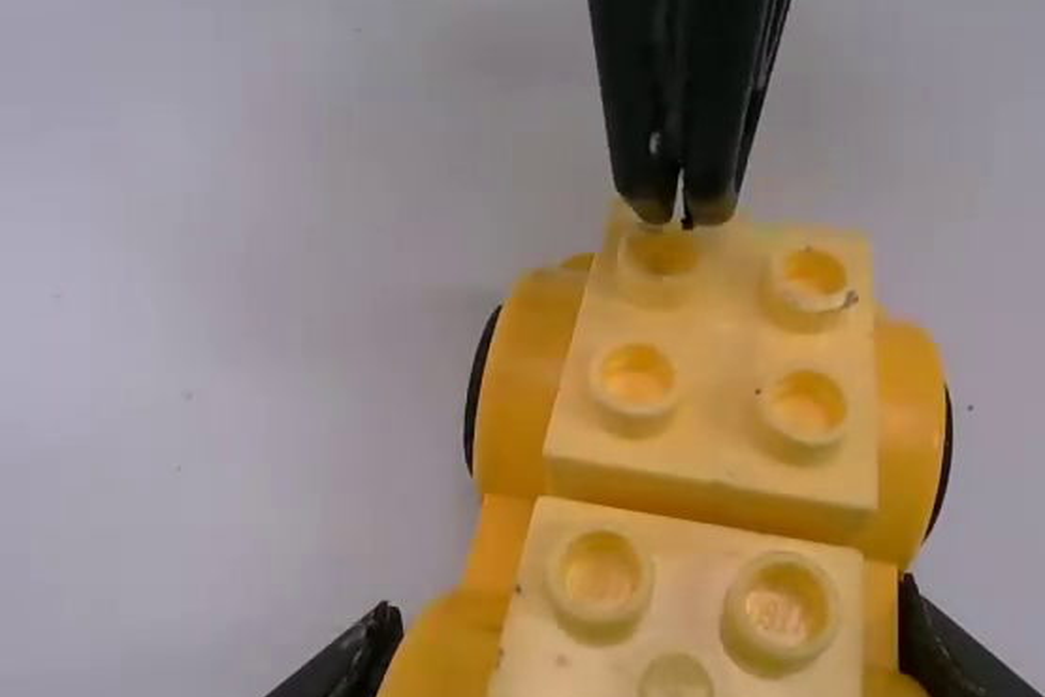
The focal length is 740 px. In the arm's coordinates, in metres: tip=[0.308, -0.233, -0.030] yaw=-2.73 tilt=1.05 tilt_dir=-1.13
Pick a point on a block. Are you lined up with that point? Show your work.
Block: at (675, 682)
Going straight down, the gripper lands at: (622, 647)
Offset right in the image ≈ 0.005 m
Offset up in the image ≈ -0.011 m
Image right, in the arm's axes = (cos(yaw), sin(yaw)) = (cos(-2.73), sin(-2.73)) = (-0.916, -0.400)
Image up, in the arm's axes = (-sin(yaw), cos(yaw)) = (0.400, -0.916)
Move = offset right × image right + offset up × image up = 0.005 × (-0.916, -0.400) + (-0.011) × (0.400, -0.916) = (-0.009, 0.008) m
New position = tip + move = (0.308, -0.233) + (-0.009, 0.008) = (0.299, -0.225) m
Distance to move = √((-0.009)² + 0.008²) = 0.012 m
Lined up (within 0.02 m)? 0.012 < 0.02, so yes
